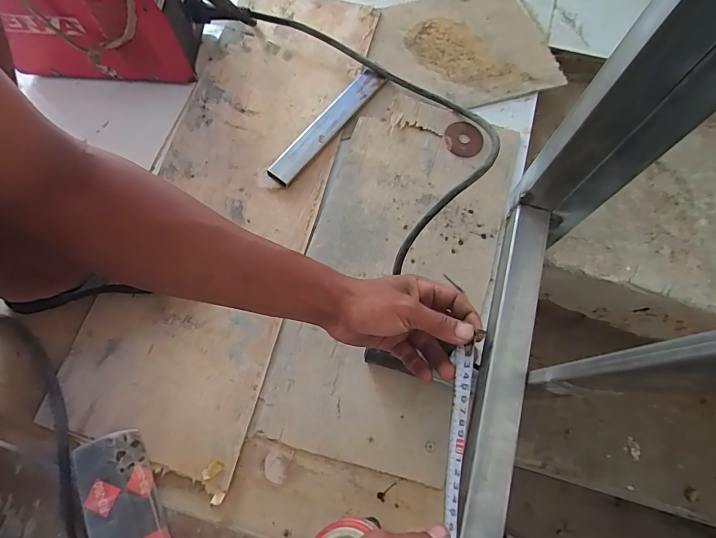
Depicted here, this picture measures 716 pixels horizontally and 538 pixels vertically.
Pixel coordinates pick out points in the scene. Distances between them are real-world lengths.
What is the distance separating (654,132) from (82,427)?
1.963 ft

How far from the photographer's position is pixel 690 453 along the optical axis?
2.265ft

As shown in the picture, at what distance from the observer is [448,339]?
368 mm

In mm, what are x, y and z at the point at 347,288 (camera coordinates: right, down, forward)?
(-10, 17, 367)

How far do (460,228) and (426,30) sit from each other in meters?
0.348

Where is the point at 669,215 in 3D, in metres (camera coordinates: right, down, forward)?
(0.470, -0.081, 0.611)

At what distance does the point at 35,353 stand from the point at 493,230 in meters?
0.571

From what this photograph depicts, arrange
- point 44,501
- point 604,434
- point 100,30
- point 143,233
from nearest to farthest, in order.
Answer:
point 143,233 < point 44,501 < point 100,30 < point 604,434

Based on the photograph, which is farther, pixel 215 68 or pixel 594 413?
pixel 594 413

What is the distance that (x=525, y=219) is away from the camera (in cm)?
40.8

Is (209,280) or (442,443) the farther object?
(442,443)

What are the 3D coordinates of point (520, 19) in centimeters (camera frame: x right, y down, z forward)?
(26.5, -40.5, 66.1)

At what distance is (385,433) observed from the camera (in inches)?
17.52

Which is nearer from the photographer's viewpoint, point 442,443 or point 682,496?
point 442,443

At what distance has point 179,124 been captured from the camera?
0.585 m

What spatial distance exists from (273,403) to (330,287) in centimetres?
17.6

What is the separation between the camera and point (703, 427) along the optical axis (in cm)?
70.5

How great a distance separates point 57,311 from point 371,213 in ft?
1.341

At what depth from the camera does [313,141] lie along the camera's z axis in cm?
55.1

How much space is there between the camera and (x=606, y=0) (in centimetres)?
67.1

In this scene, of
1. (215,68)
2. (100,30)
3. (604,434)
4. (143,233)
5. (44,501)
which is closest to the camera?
(143,233)

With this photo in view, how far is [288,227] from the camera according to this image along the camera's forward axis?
0.527 m

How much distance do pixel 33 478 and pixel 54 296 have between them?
194 mm
